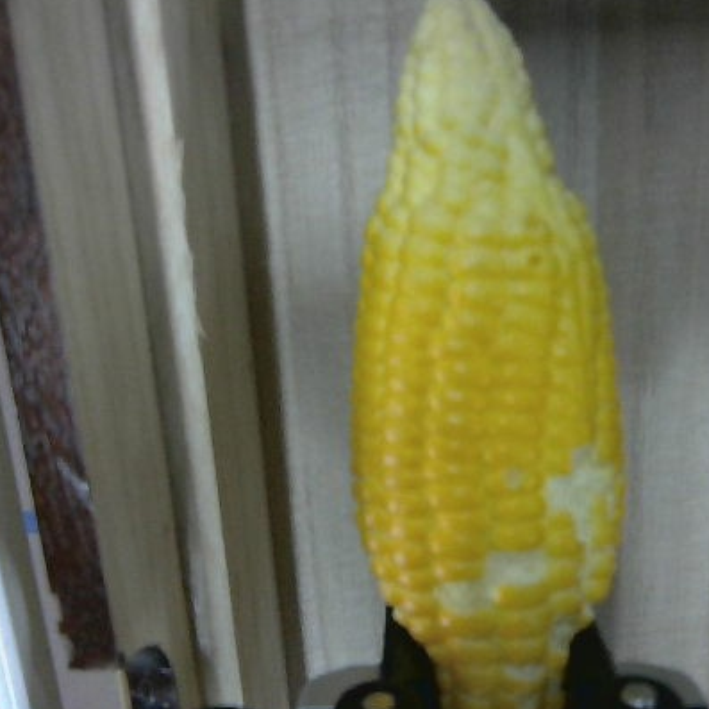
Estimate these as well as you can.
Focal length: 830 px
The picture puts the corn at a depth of 12.4 cm.
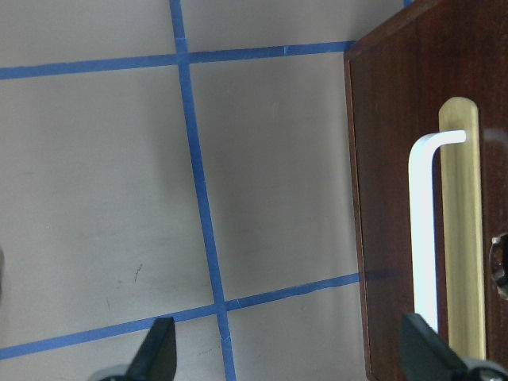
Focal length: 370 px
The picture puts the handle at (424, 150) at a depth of 21.2 cm.
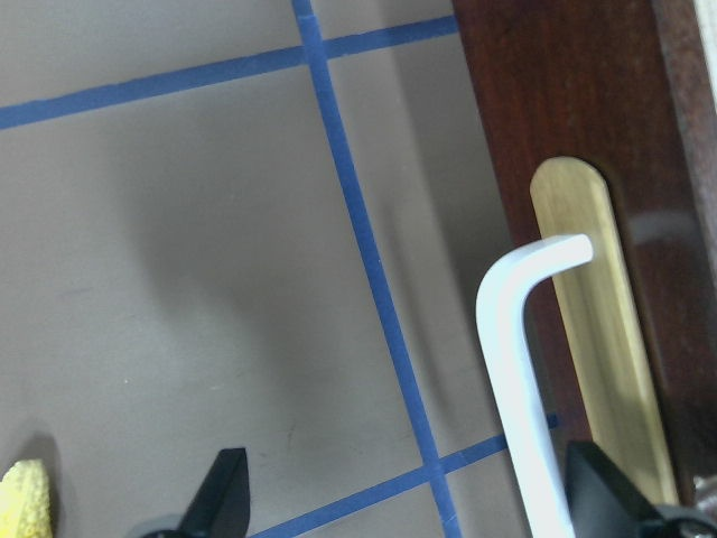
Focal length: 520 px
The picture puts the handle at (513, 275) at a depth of 13.7 cm.
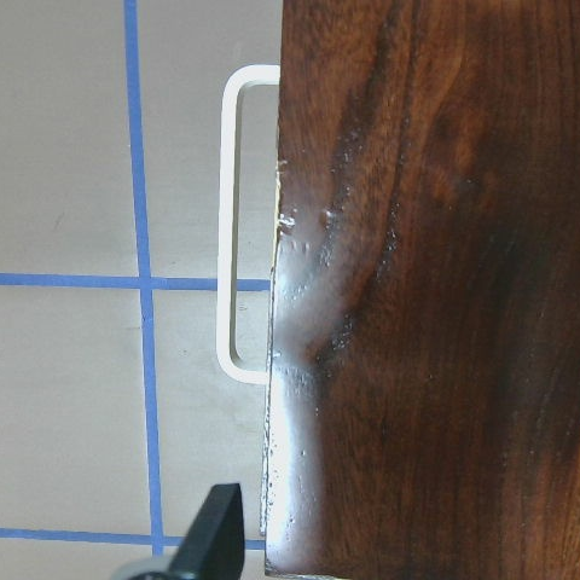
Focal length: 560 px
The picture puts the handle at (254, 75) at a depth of 27.7 cm.
